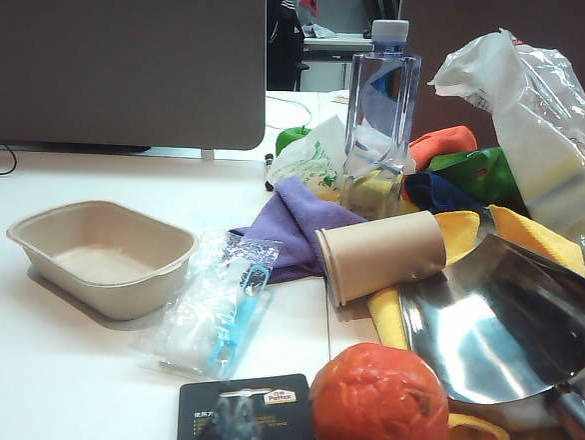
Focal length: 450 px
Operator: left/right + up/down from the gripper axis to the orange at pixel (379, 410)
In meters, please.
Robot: right 0.058 m; down 0.086 m
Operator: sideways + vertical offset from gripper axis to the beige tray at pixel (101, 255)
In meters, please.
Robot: left 0.190 m; down 0.137 m
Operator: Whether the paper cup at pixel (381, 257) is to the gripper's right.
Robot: yes
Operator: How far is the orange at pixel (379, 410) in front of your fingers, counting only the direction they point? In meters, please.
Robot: 0.084 m
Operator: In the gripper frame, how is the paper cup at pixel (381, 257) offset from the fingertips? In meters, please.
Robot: right 0.085 m; down 0.088 m; forward 0.246 m
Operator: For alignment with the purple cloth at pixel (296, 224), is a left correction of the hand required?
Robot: no
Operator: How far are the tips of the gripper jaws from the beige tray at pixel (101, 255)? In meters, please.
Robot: 0.403 m
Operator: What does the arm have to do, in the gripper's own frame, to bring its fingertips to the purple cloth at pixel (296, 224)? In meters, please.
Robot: right 0.015 m; down 0.105 m; forward 0.345 m
